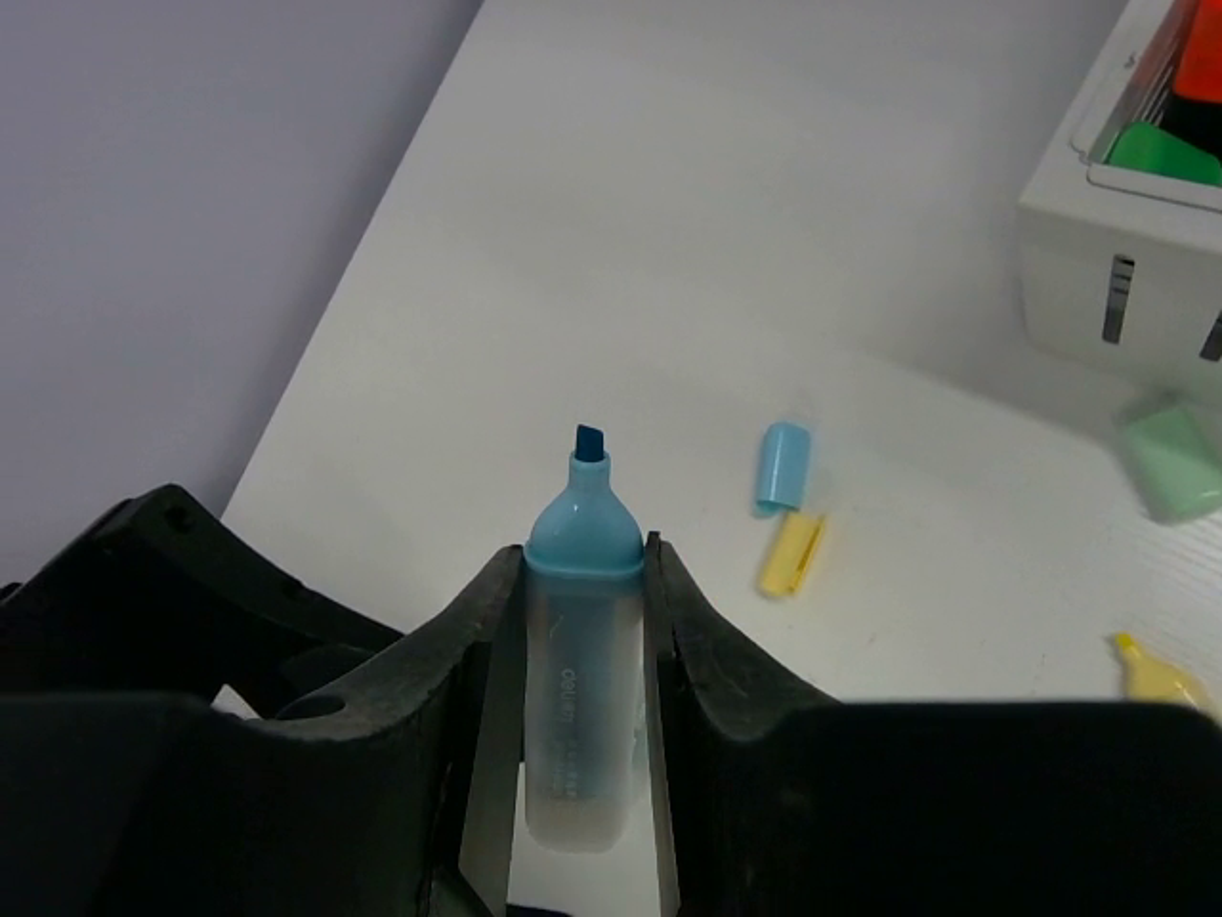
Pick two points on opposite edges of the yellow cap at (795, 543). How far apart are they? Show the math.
Real size ≈ 4.1 cm
Opposite edges: (772, 596), (809, 514)
Size in pixels = √((809 − 772)² + (596 − 514)²) = 90 px
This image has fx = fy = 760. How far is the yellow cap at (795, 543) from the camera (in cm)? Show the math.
Depth = focal length × real size / size in pixels = 760 × 4.1 / 90 = 34.6 cm
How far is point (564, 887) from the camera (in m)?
0.384
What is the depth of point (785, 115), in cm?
42.0
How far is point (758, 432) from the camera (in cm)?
38.7
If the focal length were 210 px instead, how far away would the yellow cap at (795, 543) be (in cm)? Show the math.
Depth = focal length × real size / size in pixels = 210 × 4.1 / 90 = 9.6 cm
